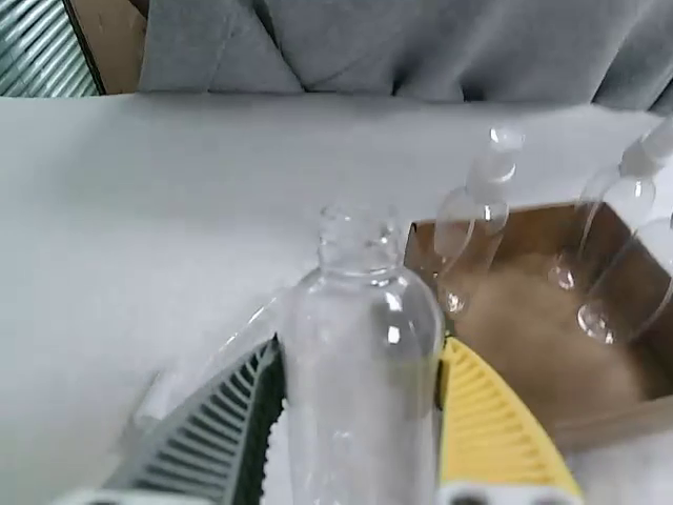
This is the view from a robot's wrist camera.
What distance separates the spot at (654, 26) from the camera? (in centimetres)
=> It's roughly 39.4 cm from the lens.
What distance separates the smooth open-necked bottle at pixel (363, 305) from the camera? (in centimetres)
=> It's roughly 12.1 cm from the lens.
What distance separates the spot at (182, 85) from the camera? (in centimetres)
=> It's roughly 47.2 cm from the lens.
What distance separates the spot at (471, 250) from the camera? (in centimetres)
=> It's roughly 29.8 cm from the lens.
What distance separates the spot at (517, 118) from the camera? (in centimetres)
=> It's roughly 50.3 cm from the lens.
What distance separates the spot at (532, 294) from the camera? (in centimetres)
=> It's roughly 35.5 cm from the lens.
